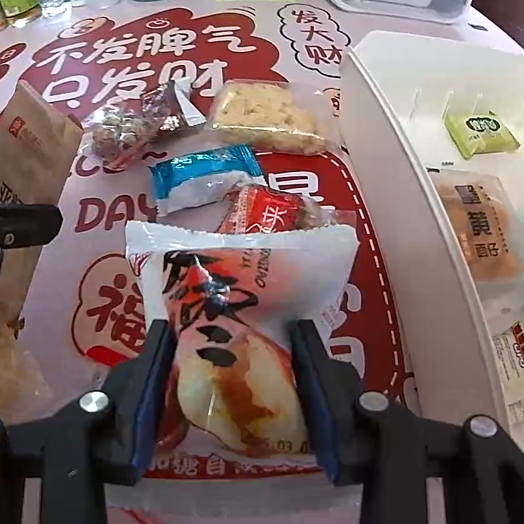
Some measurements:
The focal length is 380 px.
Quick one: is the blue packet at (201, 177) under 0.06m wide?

yes

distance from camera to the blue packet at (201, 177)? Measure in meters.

Maybe 0.26m.

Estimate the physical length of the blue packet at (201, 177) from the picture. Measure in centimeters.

8cm.

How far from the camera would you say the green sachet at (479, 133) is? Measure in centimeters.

The camera is 28cm from the green sachet at (479, 133).

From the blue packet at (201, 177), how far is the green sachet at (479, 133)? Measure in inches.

That's roughly 10in.

